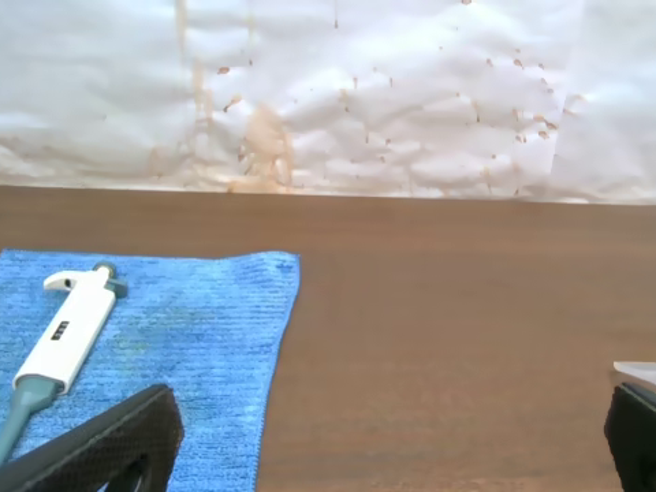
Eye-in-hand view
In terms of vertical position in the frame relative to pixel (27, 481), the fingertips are further up.
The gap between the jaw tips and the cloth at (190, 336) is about 12.1 inches.
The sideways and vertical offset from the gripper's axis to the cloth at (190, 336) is 6.7 inches left and 5.9 inches down.
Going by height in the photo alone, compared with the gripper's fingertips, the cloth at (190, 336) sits higher.
